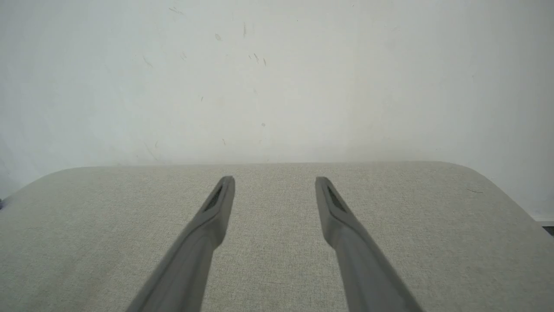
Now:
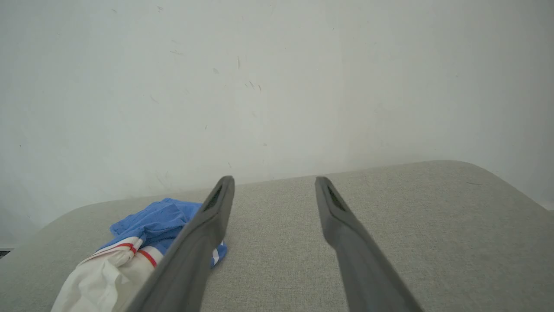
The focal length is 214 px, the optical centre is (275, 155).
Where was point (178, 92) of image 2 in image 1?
[174, 57]
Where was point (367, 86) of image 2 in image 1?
[379, 74]
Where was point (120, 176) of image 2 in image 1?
[106, 140]
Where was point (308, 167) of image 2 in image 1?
[305, 152]
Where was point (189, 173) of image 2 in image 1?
[180, 145]
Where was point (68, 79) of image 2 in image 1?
[52, 29]
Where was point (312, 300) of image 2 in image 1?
[302, 298]
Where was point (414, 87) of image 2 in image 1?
[427, 82]
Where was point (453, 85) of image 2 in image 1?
[467, 85]
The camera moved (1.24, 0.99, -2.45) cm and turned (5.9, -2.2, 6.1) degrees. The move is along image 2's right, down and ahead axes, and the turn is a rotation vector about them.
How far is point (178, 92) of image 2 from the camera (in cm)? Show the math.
Same point in image 1: (174, 57)
Lens distortion: small
Corrected for the turn = (174, 57) rotated by (-5.9, 2.2, -6.1) degrees = (179, 94)
Disparity in y = 94 - 92 = 2 px, too small to triangulate
Estimated depth ~ 55.5 cm
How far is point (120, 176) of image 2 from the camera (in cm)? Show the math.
Same point in image 1: (106, 140)
Lens distortion: small
Corrected for the turn = (106, 140) rotated by (-5.9, 2.2, -6.1) degrees = (119, 179)
Disparity in y = 179 - 176 = 3 px, too small to triangulate
Estimated depth ~ 71.8 cm
